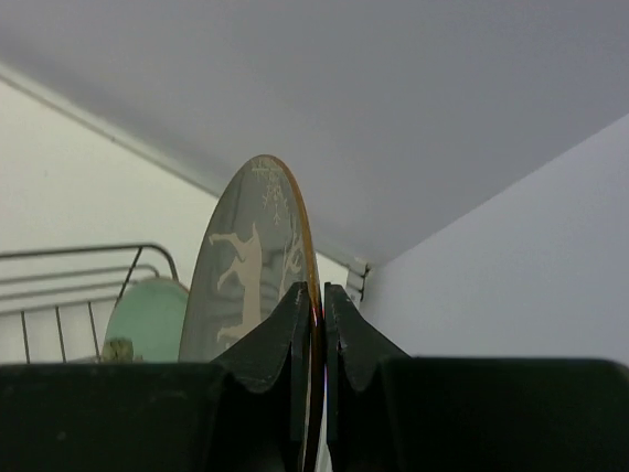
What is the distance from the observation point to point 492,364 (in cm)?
3.4

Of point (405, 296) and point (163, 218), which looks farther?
point (405, 296)

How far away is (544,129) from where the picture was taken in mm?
501

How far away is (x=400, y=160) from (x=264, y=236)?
414 millimetres

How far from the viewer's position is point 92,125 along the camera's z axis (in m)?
0.579

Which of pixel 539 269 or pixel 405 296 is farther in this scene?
pixel 405 296

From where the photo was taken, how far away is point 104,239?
52.1 cm

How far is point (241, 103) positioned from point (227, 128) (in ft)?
0.169

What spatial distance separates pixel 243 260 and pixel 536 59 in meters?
0.392

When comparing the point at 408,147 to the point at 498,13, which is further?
the point at 408,147

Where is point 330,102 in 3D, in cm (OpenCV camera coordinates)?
(2.0, -16.5, 53.2)

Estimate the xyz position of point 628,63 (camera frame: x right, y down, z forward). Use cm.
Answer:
(31.2, -17.2, 42.3)

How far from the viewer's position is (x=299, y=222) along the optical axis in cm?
16.6

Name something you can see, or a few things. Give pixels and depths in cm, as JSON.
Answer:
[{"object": "deer plate", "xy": [248, 277], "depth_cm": 22.1}]

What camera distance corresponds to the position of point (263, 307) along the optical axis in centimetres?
20.5

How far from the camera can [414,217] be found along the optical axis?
660mm

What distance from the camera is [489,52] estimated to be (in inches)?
17.48

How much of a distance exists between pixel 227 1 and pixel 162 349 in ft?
1.194
